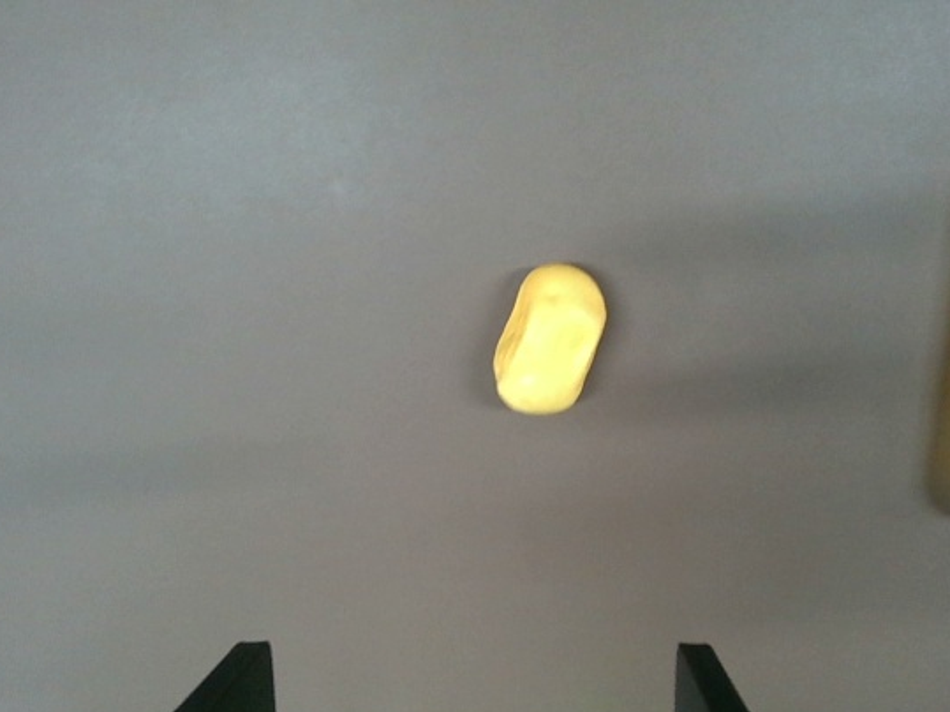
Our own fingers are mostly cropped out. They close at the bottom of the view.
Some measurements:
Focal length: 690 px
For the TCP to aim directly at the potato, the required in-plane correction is three centimetres right and ten centimetres up.
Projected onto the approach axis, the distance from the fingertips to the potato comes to twenty-six centimetres.
